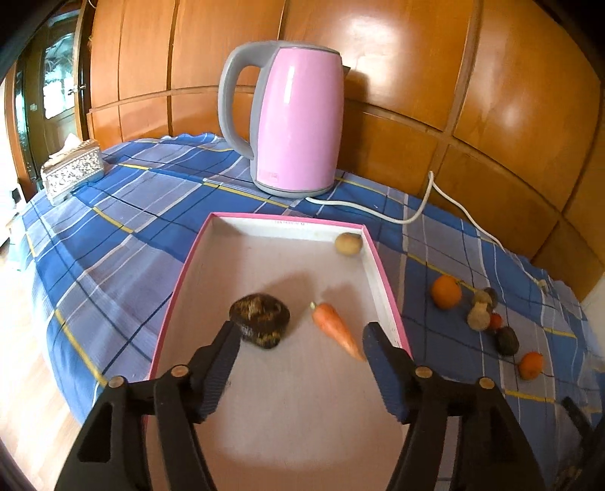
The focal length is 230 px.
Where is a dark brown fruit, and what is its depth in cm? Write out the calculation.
Position in the image: (261, 317)
Edges: (231, 305), (285, 329)
Size in pixels = √((285 - 231)² + (329 - 305)²) = 59 px
True size ≈ 4.8 cm
Distance = focal length × true size / size in pixels = 230 × 4.8 / 59 = 18.7 cm
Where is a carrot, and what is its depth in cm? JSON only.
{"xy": [326, 317], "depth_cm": 18.9}
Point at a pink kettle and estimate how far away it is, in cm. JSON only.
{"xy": [290, 150], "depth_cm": 30.4}
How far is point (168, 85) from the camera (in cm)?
47.2
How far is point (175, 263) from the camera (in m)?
0.233
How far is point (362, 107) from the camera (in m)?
0.387
